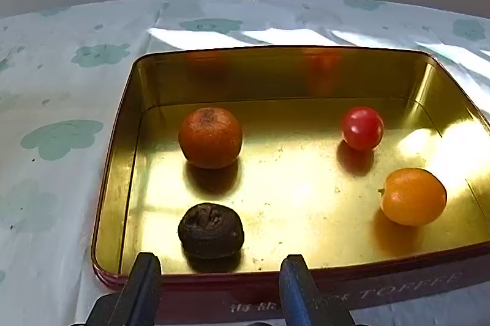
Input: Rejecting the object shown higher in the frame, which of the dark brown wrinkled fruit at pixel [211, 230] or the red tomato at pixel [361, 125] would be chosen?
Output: the dark brown wrinkled fruit
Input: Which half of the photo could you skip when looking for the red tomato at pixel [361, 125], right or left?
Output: left
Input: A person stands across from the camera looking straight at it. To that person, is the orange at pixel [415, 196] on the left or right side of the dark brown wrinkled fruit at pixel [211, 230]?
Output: left
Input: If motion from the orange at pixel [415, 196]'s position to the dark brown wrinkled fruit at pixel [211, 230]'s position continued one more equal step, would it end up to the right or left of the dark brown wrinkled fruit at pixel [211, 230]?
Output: left
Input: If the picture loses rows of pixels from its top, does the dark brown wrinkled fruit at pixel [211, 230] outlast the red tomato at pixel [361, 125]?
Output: yes
